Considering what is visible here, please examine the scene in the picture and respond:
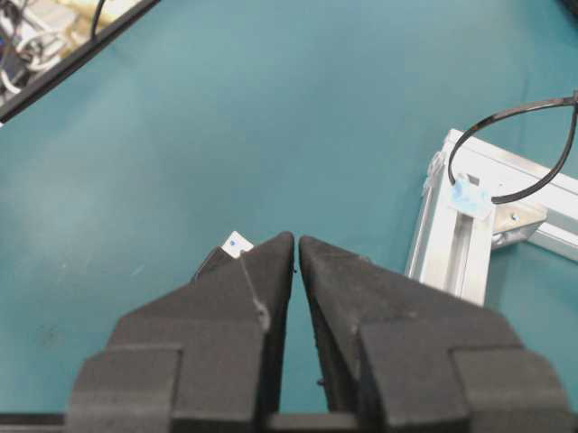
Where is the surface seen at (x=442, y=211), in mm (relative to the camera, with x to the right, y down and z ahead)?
(73, -6, 273)

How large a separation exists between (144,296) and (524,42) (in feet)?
1.162

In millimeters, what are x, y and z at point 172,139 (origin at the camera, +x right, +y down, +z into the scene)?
(-57, -43, 300)

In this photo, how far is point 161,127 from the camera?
11.91 inches

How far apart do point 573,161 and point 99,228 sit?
28.6 cm

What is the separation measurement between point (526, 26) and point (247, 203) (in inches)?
12.13

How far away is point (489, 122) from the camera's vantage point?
9.68 inches

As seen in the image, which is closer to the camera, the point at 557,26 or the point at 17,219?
the point at 17,219

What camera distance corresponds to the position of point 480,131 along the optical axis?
36.4 cm

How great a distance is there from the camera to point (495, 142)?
36.0cm

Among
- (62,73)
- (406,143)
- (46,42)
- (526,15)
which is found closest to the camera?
(62,73)

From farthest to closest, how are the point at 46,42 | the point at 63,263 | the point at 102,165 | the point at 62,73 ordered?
1. the point at 46,42
2. the point at 62,73
3. the point at 102,165
4. the point at 63,263

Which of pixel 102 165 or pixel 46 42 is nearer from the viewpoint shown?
pixel 102 165

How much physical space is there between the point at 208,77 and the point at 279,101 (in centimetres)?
4.3

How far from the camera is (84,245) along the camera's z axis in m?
0.250

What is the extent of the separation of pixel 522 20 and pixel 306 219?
0.297 metres

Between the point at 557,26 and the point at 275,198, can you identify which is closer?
the point at 275,198

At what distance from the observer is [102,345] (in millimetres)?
225

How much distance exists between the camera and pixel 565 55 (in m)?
0.447

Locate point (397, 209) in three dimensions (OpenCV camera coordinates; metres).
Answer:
(0.059, -0.008, 0.307)

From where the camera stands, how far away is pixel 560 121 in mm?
390

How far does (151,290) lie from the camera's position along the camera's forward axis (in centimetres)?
24.5

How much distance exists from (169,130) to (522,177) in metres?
0.182
